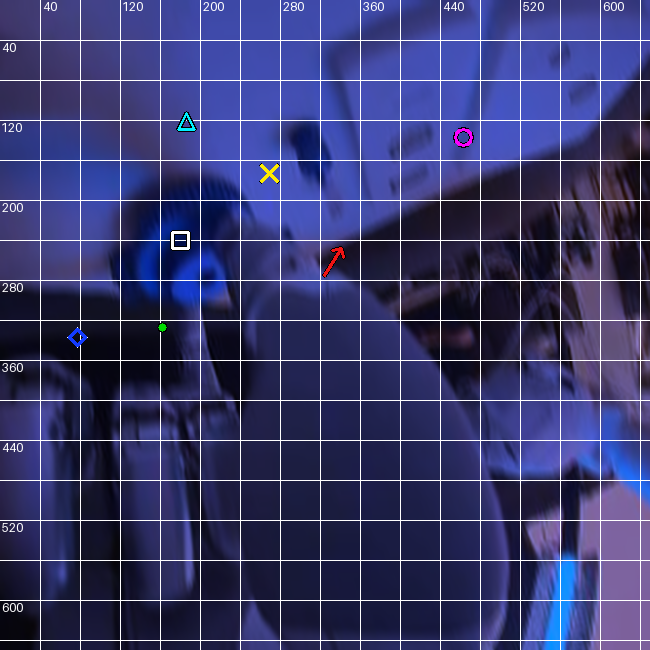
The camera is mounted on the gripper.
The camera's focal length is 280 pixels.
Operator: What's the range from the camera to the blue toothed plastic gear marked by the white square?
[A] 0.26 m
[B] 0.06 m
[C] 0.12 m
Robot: C
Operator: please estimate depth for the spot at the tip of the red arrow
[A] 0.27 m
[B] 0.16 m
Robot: A
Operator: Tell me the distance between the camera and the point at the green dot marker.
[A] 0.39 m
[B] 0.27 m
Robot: B
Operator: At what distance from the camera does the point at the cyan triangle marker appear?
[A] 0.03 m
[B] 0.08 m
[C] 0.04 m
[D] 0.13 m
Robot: B
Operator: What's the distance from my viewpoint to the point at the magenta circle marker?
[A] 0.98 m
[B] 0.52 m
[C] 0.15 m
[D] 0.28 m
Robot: C
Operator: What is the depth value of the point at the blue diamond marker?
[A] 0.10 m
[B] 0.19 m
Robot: B
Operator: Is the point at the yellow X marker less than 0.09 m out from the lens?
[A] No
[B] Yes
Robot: A
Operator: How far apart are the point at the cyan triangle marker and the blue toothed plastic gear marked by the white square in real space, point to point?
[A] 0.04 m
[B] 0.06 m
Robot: B
